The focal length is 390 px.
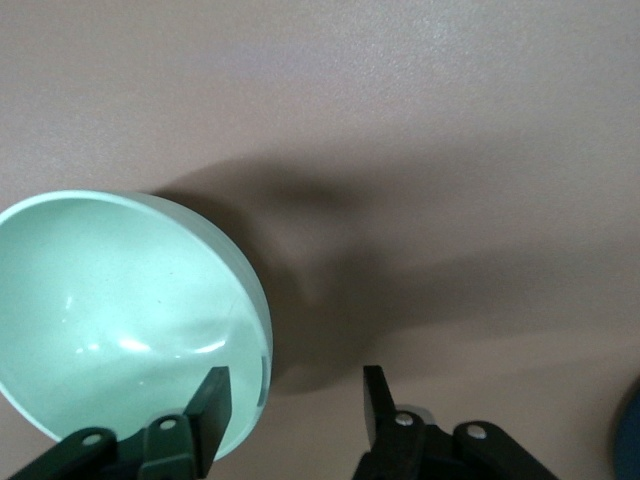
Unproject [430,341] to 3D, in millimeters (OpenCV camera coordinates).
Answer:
(56, 52, 200)

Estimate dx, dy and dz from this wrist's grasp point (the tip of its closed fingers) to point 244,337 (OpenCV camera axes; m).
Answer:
(-0.031, -0.008, 0.043)

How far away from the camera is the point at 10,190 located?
0.21m

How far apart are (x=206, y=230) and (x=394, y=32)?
0.11 m

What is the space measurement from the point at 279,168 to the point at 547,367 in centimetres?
16.8

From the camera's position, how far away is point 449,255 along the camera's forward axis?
0.18 meters

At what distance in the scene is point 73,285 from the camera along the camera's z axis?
0.672 ft

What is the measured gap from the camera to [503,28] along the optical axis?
0.15 metres

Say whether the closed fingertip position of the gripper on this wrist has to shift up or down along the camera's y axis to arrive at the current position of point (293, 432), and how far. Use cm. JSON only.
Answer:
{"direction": "down", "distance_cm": 5.6}

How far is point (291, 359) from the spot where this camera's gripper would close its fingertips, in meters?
0.05

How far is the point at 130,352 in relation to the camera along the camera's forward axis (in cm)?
22.0

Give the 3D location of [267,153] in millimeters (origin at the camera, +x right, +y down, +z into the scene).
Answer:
(-26, -41, 181)

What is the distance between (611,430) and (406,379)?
4.30 inches

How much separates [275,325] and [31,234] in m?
0.12

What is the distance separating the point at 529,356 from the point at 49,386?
0.805ft

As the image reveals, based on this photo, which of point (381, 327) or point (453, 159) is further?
point (381, 327)

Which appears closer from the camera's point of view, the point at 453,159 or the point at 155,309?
the point at 453,159

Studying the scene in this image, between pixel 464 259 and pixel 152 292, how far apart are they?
16.6 cm

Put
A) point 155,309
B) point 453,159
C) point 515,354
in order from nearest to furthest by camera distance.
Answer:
point 453,159 → point 515,354 → point 155,309

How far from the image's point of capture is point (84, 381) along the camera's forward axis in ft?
0.68

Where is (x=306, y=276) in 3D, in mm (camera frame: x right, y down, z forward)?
(-8, 18, 198)

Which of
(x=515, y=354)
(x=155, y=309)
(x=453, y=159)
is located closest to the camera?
(x=453, y=159)

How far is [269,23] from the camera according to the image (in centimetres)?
16.3

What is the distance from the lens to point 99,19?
0.563 ft

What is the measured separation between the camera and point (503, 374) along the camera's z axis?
0.20 m

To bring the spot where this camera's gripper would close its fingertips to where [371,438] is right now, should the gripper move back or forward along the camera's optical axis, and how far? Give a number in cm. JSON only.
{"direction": "back", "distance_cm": 3.4}

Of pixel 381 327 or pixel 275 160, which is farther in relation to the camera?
pixel 381 327
